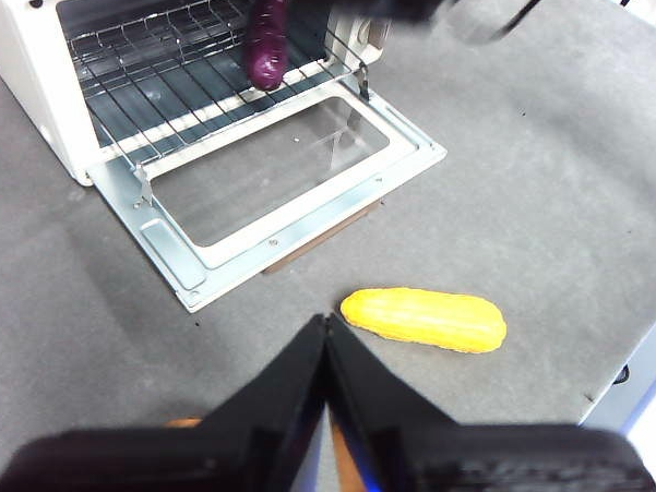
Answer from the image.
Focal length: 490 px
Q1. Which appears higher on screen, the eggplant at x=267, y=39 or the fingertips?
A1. the eggplant at x=267, y=39

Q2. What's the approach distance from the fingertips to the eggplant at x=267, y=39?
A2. ~413 millimeters

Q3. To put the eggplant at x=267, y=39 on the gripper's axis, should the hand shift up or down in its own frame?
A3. up

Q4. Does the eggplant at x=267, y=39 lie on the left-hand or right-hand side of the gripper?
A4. left

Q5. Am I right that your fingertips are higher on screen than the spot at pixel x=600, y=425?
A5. yes

